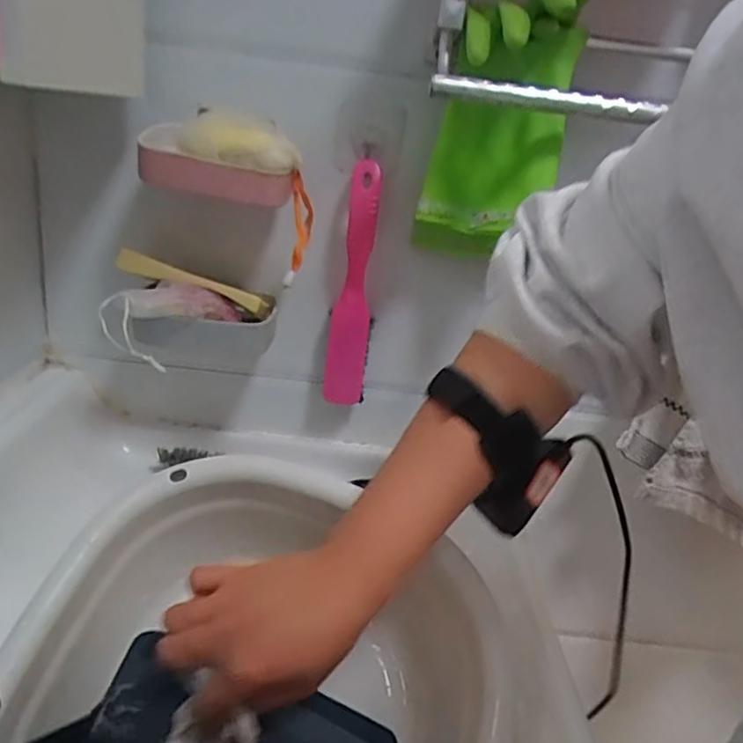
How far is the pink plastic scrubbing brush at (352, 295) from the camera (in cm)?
61.9
